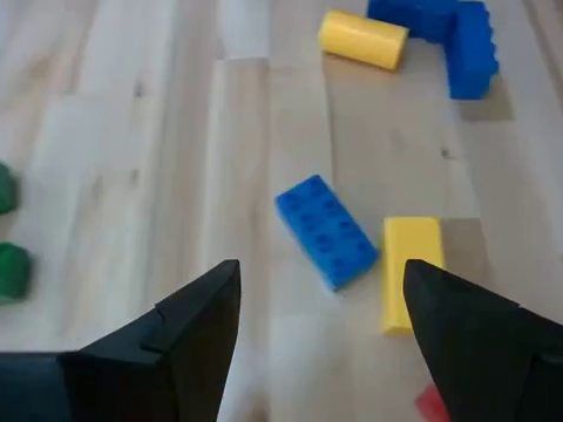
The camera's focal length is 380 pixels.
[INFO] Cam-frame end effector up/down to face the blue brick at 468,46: Up.
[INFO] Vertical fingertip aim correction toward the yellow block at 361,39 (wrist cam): Up.
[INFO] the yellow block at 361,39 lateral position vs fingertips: 46 mm right.
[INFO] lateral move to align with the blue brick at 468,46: 115 mm right.
